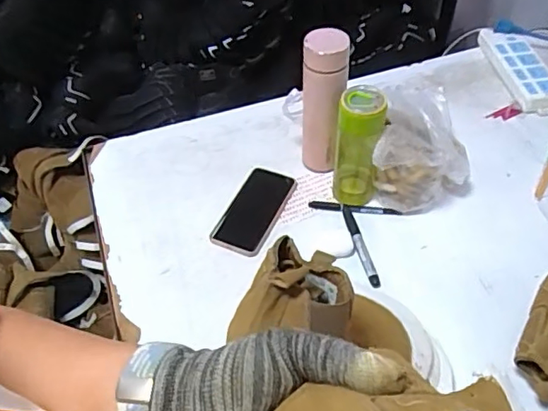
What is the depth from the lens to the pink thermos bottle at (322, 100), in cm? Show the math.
Opposite edges: (326, 27), (325, 172)
True span parallel to the image plane ≈ 22.1 cm
Span in pixels = √((326 - 325)² + (172 - 27)²) = 145 px
Focal length ≈ 550 px
Distance from the camera = focal length · true span / span in pixels = 550 · 22.1 / 145 = 83.8 cm
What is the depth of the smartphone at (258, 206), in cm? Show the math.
Opposite edges: (279, 173), (229, 249)
True span parallel to the image plane ≈ 14.4 cm
Span in pixels = √((279 - 229)² + (249 - 173)²) = 91 px
Distance from the camera = focal length · true span / span in pixels = 550 · 14.4 / 91 = 87.0 cm
